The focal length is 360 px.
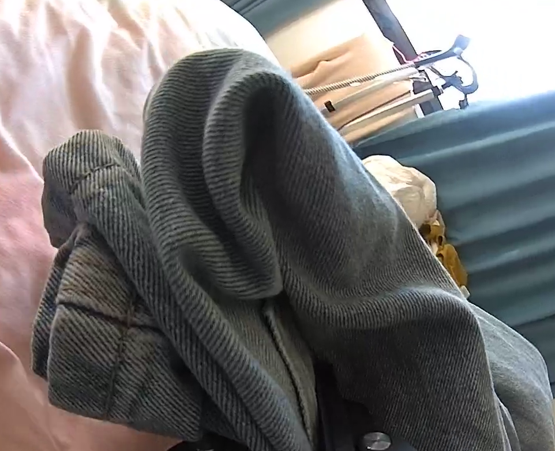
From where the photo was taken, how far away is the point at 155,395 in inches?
2.73

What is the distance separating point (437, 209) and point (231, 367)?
4.929 ft

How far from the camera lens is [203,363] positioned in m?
0.070

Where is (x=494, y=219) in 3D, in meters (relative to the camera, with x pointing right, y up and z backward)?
(0.925, 0.060, -1.316)

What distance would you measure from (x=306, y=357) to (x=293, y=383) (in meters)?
0.010

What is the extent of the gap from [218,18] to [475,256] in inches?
55.59

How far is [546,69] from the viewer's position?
1.118 meters

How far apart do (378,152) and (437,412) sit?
1.408 metres

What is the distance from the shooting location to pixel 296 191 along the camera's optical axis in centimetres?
8.2

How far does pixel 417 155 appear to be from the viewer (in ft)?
4.402

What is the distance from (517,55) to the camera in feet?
3.815

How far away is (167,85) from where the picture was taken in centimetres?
7.5

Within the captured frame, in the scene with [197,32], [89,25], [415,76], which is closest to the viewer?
[89,25]

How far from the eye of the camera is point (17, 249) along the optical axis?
0.164m

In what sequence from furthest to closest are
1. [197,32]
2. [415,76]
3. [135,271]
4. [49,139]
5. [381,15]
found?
[381,15] → [415,76] → [197,32] → [49,139] → [135,271]

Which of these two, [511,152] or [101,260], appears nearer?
[101,260]

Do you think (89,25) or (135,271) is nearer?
(135,271)

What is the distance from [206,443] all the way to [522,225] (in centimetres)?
161.1

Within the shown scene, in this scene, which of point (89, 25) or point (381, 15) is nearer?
point (89, 25)

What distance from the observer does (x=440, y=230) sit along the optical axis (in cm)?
136.1

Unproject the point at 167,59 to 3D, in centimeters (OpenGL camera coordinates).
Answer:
(-11.0, 17.1, -31.9)

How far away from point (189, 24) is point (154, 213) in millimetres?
400

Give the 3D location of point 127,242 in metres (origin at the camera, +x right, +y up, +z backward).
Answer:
(-0.032, -0.003, -0.071)
